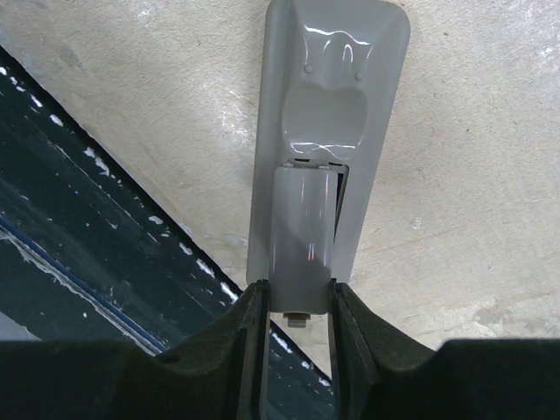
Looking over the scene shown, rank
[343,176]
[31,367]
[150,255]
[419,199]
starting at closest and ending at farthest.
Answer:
[31,367]
[343,176]
[419,199]
[150,255]

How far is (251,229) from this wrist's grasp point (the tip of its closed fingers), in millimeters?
35

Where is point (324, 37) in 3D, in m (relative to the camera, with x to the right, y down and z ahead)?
(0.015, -0.057, 0.125)

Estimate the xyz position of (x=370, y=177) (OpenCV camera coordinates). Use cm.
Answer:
(3.7, -1.3, 15.4)

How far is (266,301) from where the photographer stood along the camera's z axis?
0.121 metres

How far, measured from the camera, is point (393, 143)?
159 millimetres

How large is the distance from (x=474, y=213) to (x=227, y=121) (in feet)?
0.396

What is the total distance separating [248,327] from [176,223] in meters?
0.106

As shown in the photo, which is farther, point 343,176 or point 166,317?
point 166,317

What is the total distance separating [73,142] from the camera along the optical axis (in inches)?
6.56

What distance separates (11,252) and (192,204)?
93 mm

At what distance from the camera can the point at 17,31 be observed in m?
0.148

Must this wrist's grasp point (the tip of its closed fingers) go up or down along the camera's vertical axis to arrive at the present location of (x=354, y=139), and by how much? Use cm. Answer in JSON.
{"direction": "up", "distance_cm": 5.5}

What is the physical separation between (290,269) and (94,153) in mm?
100

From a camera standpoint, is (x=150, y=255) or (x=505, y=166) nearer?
(x=505, y=166)

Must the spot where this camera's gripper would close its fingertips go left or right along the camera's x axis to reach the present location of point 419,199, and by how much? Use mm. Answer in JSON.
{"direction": "right", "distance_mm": 57}

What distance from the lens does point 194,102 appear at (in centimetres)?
15.7

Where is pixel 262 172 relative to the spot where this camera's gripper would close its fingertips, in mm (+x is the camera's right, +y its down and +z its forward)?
(-15, -43, 5)

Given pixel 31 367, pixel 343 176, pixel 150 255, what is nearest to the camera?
pixel 31 367

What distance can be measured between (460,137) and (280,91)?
8.0 centimetres

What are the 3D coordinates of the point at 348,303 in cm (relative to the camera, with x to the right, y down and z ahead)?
(2.0, 2.7, 11.0)

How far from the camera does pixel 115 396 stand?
3.2 centimetres

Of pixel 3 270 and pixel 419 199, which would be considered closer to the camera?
pixel 419 199

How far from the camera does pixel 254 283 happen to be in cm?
13.4

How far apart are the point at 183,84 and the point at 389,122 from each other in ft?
0.278

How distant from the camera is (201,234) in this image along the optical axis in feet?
0.622

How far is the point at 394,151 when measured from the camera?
16.1 cm
